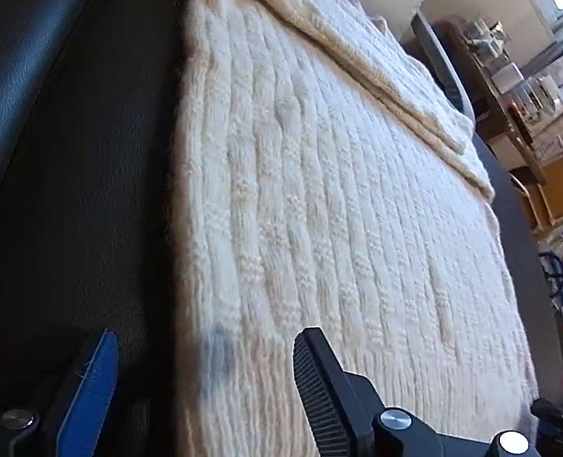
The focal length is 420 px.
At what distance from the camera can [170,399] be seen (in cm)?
13.1

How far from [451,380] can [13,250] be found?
25.4cm

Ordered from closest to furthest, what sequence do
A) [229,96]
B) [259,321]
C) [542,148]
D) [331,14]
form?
1. [259,321]
2. [229,96]
3. [331,14]
4. [542,148]

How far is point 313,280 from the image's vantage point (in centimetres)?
19.1

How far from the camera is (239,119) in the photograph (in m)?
0.204

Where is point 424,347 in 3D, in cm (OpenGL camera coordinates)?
(8.8, -7.0, -23.7)

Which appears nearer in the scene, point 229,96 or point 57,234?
point 57,234

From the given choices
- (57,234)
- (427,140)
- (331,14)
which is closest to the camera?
(57,234)

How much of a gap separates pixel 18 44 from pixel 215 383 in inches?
6.64

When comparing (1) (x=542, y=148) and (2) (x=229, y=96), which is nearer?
(2) (x=229, y=96)

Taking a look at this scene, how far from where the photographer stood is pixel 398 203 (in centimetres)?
29.0

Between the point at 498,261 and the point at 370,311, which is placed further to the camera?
the point at 498,261

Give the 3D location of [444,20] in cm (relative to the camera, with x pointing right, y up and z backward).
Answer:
(68.8, 81.7, -145.5)

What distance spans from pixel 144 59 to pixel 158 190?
0.255 ft

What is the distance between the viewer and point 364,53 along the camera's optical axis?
340mm

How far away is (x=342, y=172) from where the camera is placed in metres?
0.251

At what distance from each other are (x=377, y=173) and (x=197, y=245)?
171mm

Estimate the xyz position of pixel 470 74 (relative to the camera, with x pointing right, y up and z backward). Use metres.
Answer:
(0.705, 0.542, -1.347)

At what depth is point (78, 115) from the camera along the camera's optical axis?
0.516 ft

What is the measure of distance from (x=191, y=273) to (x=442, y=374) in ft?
0.591

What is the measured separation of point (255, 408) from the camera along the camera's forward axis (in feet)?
0.459

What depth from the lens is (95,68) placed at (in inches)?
6.86

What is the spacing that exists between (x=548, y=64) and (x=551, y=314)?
4.743 feet
